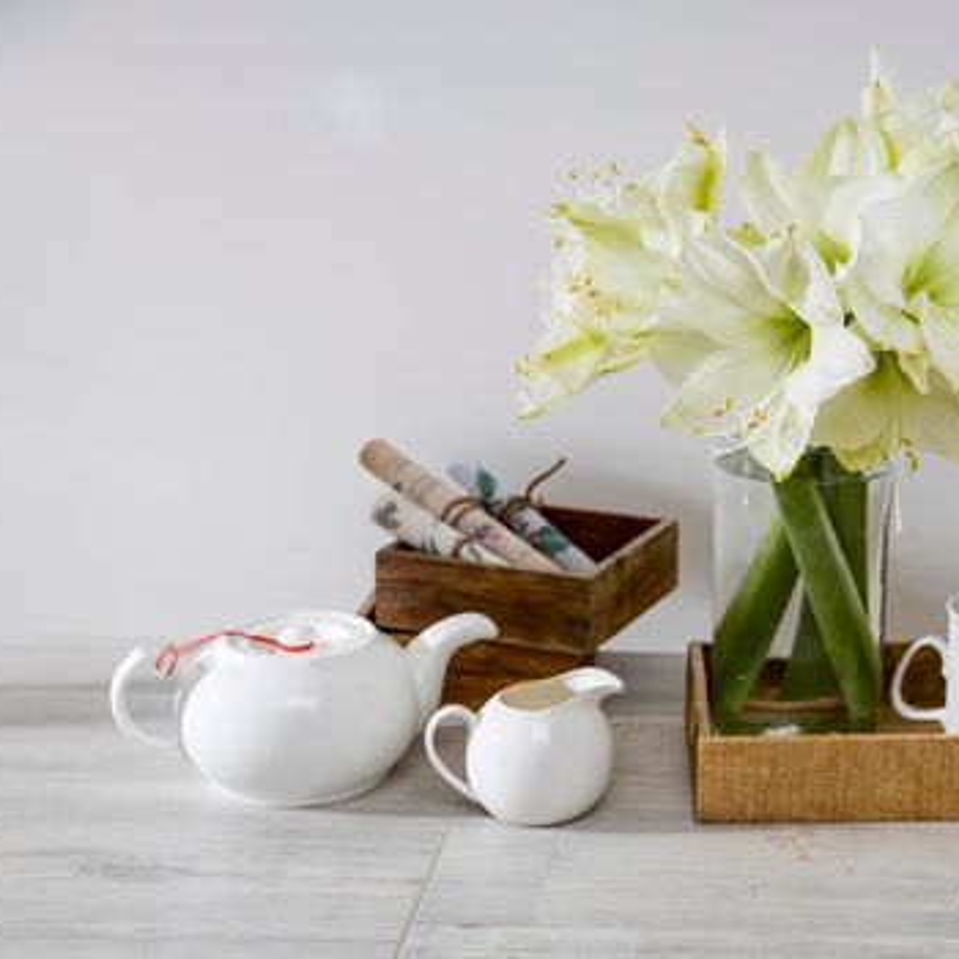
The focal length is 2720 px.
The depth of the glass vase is 1.88 meters.
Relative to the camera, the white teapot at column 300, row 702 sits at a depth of 1.80 meters.
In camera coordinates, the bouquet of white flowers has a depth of 1.69 meters.
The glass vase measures 0.12 meters across.
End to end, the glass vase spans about 0.19 meters.
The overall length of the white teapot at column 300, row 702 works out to 0.26 meters.
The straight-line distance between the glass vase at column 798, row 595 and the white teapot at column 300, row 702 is 0.35 meters.
